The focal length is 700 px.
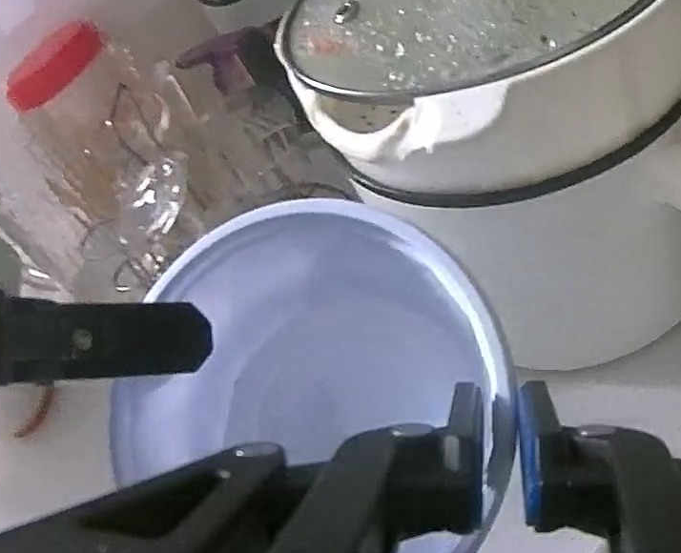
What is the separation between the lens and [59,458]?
0.459 meters

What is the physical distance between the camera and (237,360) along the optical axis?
0.619 feet

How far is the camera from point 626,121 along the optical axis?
0.700 feet

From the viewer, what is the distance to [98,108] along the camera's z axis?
1.559ft

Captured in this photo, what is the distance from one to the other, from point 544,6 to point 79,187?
0.378 metres

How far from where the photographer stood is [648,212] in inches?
9.48

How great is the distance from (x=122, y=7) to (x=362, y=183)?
1.199ft

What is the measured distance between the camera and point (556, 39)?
19.5cm

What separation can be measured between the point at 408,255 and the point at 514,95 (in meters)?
0.072

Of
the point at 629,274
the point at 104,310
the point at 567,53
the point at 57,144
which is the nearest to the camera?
the point at 104,310

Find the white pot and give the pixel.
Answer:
(559,213)

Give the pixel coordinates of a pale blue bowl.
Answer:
[330,346]

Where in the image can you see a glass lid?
[483,22]

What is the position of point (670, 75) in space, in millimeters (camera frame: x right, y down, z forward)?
(110, -68, 212)

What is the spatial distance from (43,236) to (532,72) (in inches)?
15.53

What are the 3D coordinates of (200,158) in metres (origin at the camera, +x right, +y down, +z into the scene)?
(-0.085, -0.069, 0.414)

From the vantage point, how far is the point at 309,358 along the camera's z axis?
0.185 m

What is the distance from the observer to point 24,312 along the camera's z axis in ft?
0.460

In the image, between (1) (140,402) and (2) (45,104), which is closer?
(1) (140,402)

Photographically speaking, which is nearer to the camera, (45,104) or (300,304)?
(300,304)
